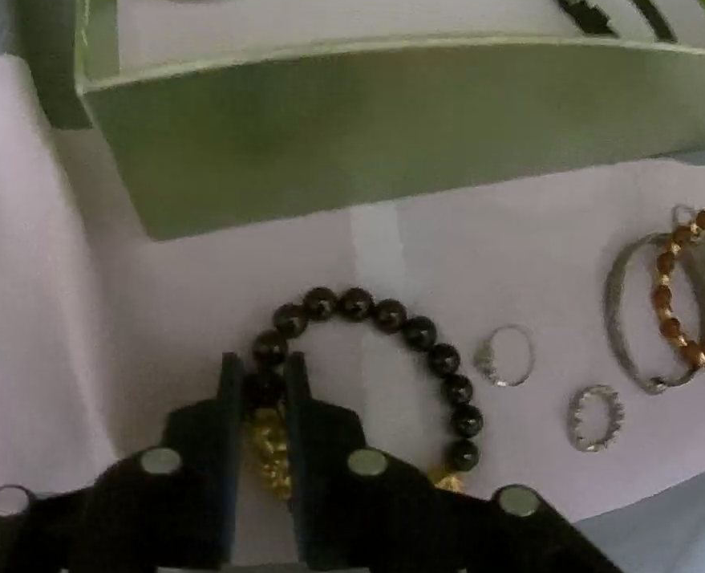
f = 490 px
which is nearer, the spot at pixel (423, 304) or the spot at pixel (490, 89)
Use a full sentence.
Measured from the camera, the closer of the spot at pixel (423, 304) and the spot at pixel (490, 89) is the spot at pixel (490, 89).
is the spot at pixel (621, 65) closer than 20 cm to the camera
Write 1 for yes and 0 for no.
1
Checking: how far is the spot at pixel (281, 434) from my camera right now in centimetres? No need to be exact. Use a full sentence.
The camera sees the spot at pixel (281, 434) at a depth of 12 cm.
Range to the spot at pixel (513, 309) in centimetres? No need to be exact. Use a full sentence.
In camera coordinates, the spot at pixel (513, 309) has a depth of 15 cm.
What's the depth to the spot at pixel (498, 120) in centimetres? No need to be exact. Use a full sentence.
The estimated depth of the spot at pixel (498, 120) from the camera is 12 cm.
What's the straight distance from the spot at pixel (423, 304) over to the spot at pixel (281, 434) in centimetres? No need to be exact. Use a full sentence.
The vector from the spot at pixel (423, 304) to the spot at pixel (281, 434) has a length of 6 cm.
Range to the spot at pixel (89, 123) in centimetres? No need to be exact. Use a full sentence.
The range from the camera to the spot at pixel (89, 123) is 14 cm.
